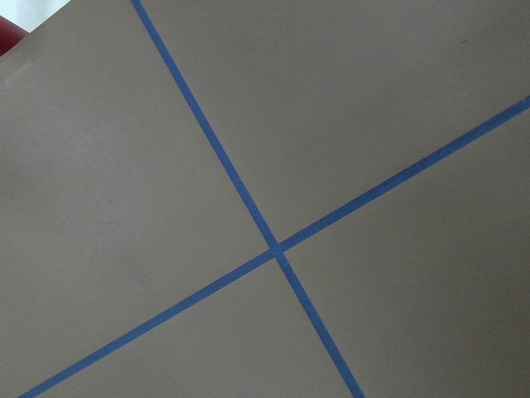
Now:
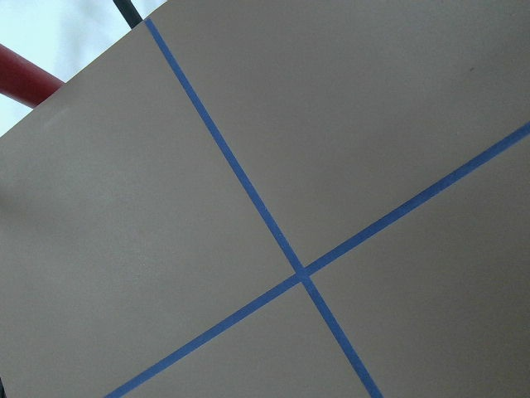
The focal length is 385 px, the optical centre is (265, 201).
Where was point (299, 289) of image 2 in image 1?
[272, 265]
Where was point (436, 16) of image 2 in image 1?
out of view
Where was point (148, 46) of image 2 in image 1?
out of view
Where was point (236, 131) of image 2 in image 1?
[212, 97]
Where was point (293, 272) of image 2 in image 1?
[267, 247]
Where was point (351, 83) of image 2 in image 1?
[336, 50]
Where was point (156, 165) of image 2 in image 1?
[126, 130]
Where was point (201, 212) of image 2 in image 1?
[174, 182]
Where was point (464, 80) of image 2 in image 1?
[455, 53]
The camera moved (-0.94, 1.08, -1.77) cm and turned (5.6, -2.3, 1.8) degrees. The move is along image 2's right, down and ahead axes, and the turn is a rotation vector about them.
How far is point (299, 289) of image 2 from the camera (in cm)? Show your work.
Same point in image 1: (272, 265)
Lens distortion: small
With the camera's turn undone = (272, 265) rotated by (-5.6, 2.3, -1.8) degrees = (290, 304)
Disparity in y = 304 - 289 = 15 px
Pixels from centre = 304 - 201 = 103 px
Depth = (focal length · move down - pixels from centre · move ahead) / disparity = (385 · 1.08 - 103 · (-1.77)) / 15 = (415.8 - (-182.31)) / 15 = 598.11 / 15 = 39.9 cm
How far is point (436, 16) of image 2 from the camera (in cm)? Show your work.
Same point in image 1: out of view, so can't triangulate
Estimated depth ≈ 40.8 cm
